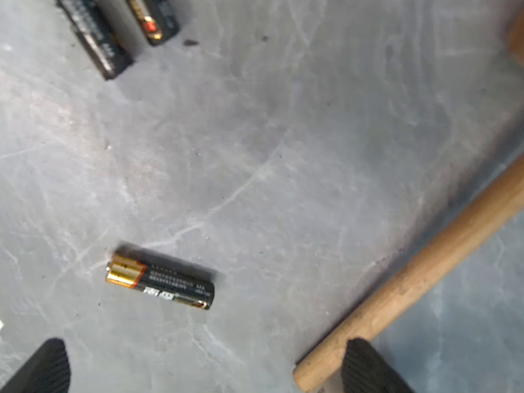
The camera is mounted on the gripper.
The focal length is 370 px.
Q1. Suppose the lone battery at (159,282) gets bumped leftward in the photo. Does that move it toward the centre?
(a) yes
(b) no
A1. b

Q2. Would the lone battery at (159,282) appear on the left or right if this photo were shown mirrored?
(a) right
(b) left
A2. a

